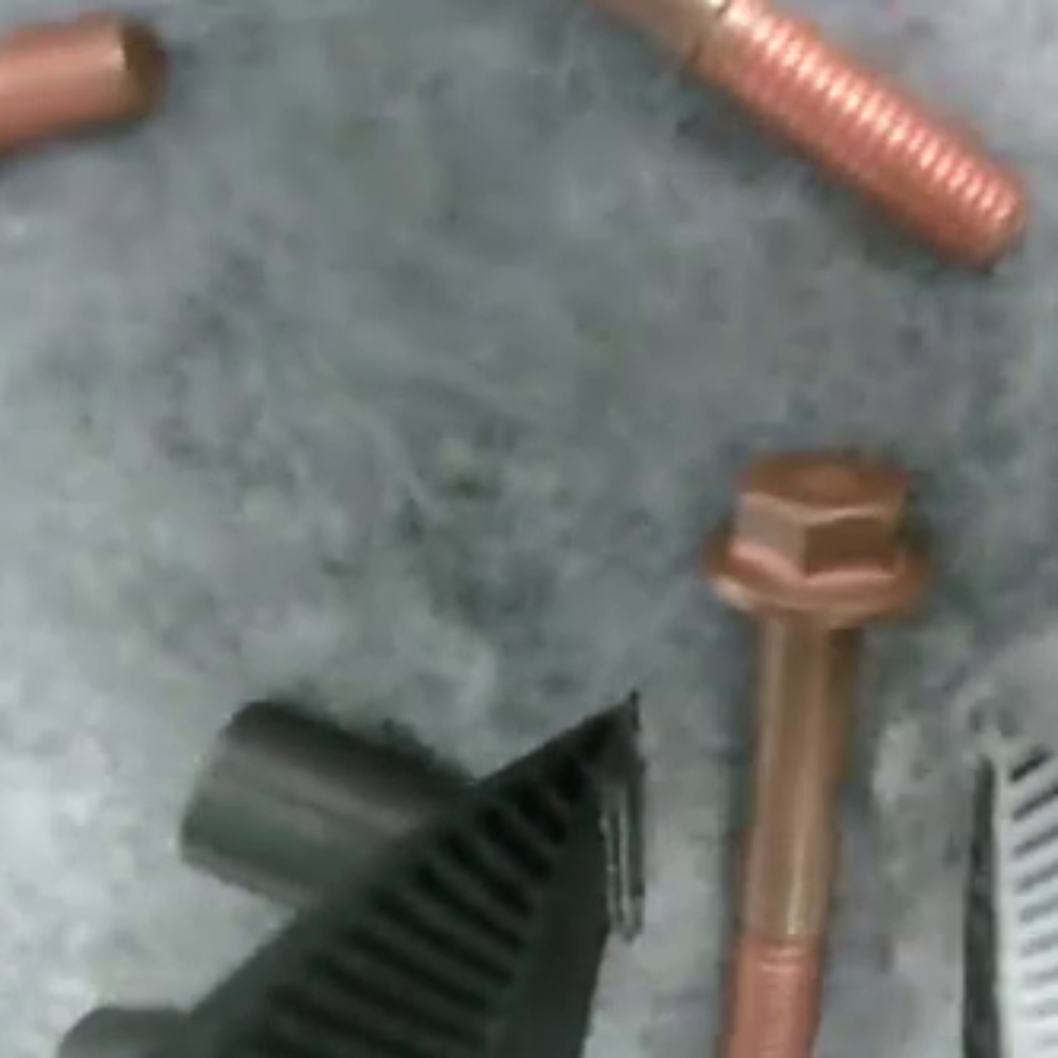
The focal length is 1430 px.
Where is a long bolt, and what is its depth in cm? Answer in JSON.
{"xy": [662, 4], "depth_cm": 11.6}
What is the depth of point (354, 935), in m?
0.100
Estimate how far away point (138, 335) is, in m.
0.141
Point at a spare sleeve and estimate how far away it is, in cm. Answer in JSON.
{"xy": [293, 789], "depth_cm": 14.2}
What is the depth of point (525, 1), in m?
0.124
